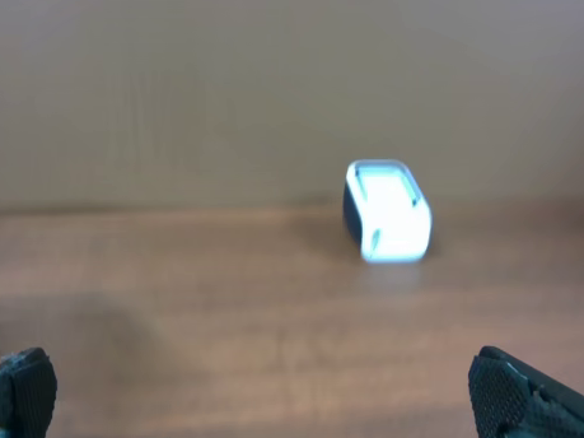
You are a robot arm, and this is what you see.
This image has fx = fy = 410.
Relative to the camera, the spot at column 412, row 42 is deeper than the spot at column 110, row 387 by 254 mm.
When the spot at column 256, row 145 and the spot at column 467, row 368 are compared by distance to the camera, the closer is the spot at column 467, row 368.
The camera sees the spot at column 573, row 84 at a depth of 664 mm.
